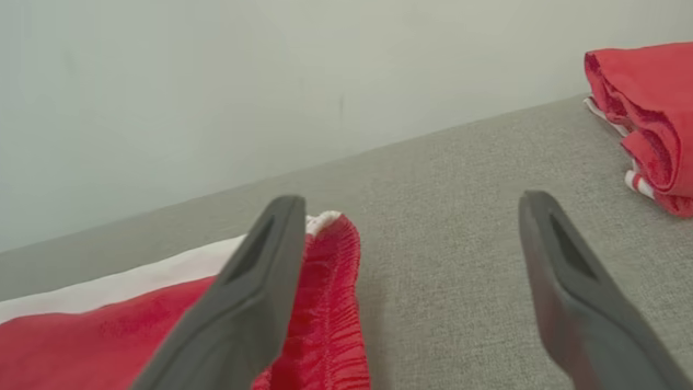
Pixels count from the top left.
does pixel <187, 91> sit closer to the lens than pixel <237, 388> does
Write 1 for yes and 0 for no. Answer: 0
Find the depth of pixel <189, 54>. I need it in inches. Answer: ~24.8 inches
Tell me how far into the scene pixel <157, 15> sits, measured from the camera. I need it in inches. Answer: ~24.2 inches
depth from camera for pixel <647, 221>
I need it in inches. Answer: ~9.9 inches
